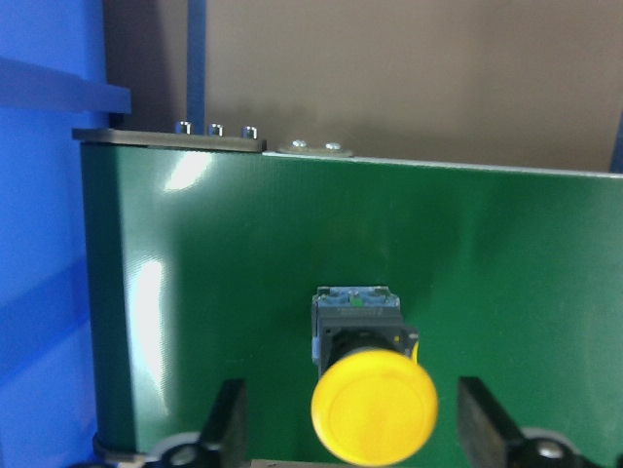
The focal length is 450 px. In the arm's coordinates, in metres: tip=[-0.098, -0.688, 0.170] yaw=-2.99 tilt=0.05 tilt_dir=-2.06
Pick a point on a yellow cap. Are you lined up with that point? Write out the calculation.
Yellow cap: pixel (375, 399)
Spot straight below the gripper: (349, 397)
Error right in the picture ≈ 0.008 m
Error up in the picture ≈ 0.006 m
Picture right, in the arm's axes = (cos(yaw), sin(yaw)) = (cos(-2.99), sin(-2.99)) = (-0.989, -0.151)
Picture up, in the arm's axes = (-sin(yaw), cos(yaw)) = (0.151, -0.989)
Move = error right × picture right + error up × picture up = 0.008 × (-0.989, -0.151) + 0.006 × (0.151, -0.989) = (-0.007, -0.007) m
Target = tip + move = (-0.098, -0.688) + (-0.007, -0.007) = (-0.105, -0.695) m
Distance to move = √((-0.007)² + (-0.007)²) = 0.010 m
Lined up (within 0.02 m)? 0.010 < 0.02, so yes
